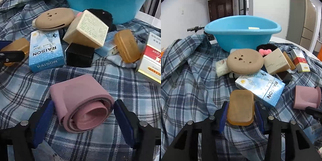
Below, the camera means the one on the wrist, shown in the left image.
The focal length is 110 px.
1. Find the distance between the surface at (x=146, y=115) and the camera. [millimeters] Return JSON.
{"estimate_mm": 138}
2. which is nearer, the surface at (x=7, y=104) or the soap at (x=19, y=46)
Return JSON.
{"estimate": "surface at (x=7, y=104)"}
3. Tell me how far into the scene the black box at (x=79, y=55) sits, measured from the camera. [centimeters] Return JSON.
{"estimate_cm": 16.3}
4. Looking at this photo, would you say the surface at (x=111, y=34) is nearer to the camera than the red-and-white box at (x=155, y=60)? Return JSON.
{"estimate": false}
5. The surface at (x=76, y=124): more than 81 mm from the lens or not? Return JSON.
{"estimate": true}
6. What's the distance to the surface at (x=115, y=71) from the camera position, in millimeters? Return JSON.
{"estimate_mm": 175}
